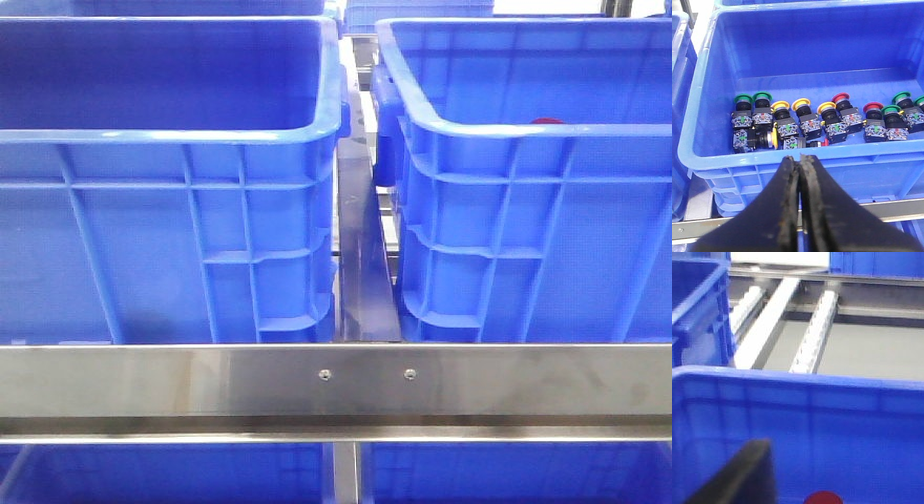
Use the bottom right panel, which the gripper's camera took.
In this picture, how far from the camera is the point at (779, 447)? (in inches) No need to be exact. 20 inches, roughly.
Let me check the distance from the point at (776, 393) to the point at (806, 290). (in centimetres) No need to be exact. It comes to 69 centimetres.
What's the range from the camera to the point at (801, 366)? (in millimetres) I'd say 814 millimetres.
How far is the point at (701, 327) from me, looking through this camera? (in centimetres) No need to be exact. Its depth is about 68 centimetres.
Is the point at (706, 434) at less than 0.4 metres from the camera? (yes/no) No
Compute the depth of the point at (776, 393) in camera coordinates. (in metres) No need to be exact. Maybe 0.48 metres.
